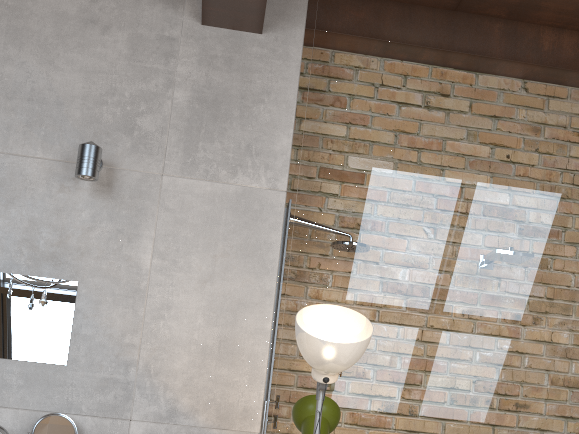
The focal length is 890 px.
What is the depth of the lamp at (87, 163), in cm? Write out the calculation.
Opposite edges: (89, 142), (89, 180)
Physical size ~ 17.3 cm
Size in pixels = 180 - 142 = 38 px
Depth = focal length * physical size / size in pixels = 890 * 17.3 / 38 = 405.2 cm
